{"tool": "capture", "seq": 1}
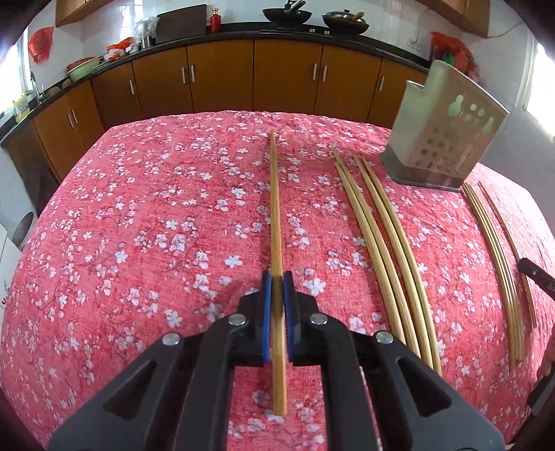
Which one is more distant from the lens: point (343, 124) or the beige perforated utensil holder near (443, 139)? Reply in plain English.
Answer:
From the camera's viewpoint, the farther of point (343, 124) and the beige perforated utensil holder near (443, 139) is point (343, 124).
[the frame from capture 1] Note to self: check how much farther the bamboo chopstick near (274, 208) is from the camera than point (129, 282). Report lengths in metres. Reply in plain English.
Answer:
The range offset of the bamboo chopstick near (274, 208) beyond point (129, 282) is 0.045 m.
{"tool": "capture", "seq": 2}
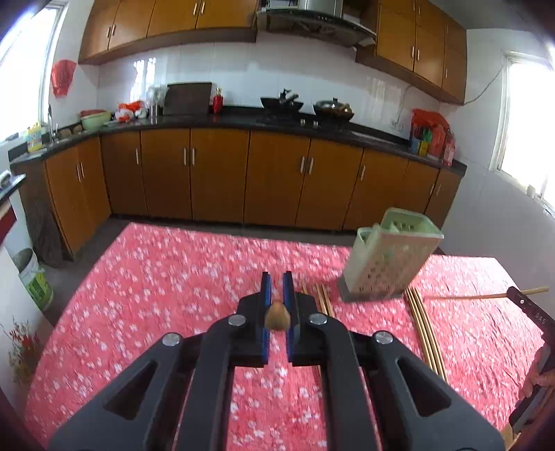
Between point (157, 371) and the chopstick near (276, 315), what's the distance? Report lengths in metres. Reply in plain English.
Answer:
The segment joining point (157, 371) and the chopstick near (276, 315) has a length of 0.050 m.
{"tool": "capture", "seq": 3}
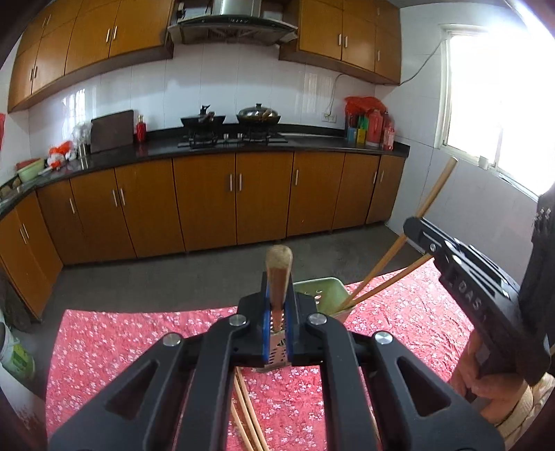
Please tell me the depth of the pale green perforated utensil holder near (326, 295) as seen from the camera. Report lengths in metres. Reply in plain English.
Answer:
The camera's distance to the pale green perforated utensil holder near (326, 295) comes out to 0.293 m.
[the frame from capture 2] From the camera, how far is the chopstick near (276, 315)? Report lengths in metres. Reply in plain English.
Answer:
The depth of the chopstick near (276, 315) is 0.080 m.
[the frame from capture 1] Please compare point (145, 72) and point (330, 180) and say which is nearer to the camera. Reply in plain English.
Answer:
Weighing point (145, 72) against point (330, 180) for camera distance, the nearer is point (330, 180).
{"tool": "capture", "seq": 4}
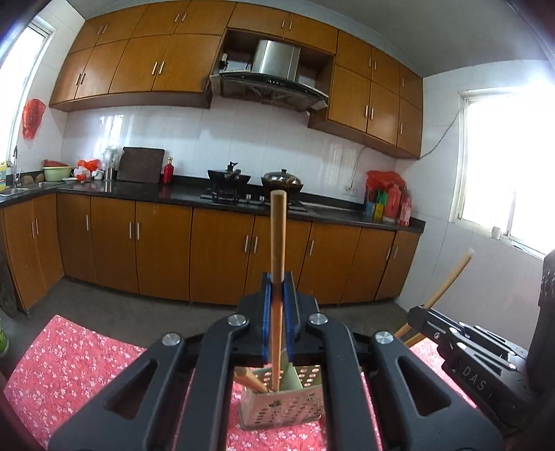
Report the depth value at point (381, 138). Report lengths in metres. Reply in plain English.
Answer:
Along the camera's viewing axis, point (381, 138) is 1.587 m out.
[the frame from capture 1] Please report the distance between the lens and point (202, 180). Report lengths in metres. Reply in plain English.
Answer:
The camera's distance to point (202, 180) comes out to 0.187 m.
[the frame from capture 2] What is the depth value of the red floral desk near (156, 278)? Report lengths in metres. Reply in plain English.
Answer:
The depth of the red floral desk near (156, 278) is 0.300 m.
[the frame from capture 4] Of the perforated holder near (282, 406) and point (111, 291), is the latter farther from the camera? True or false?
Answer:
True
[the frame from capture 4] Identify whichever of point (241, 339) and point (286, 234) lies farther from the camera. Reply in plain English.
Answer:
Between point (241, 339) and point (286, 234), the one lying at greater depth is point (286, 234).
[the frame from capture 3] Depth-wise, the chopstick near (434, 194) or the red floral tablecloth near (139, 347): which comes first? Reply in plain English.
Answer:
Between the chopstick near (434, 194) and the red floral tablecloth near (139, 347), the lens is nearest to the chopstick.
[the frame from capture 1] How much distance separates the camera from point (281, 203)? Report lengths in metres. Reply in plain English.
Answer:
Measured from the camera, point (281, 203) is 0.174 m away.
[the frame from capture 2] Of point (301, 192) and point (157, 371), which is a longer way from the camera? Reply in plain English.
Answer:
Comparing point (157, 371) and point (301, 192), the more distant object is point (301, 192).
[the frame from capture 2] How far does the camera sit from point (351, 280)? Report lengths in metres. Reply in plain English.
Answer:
The z-distance from the camera to point (351, 280) is 0.308 m.
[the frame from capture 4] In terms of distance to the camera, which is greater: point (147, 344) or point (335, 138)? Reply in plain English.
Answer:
Comparing how far point (147, 344) and point (335, 138) are from the camera, the farther is point (335, 138).
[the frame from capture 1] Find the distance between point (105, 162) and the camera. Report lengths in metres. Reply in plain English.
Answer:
Relative to the camera, point (105, 162) sits at a depth of 0.206 m.
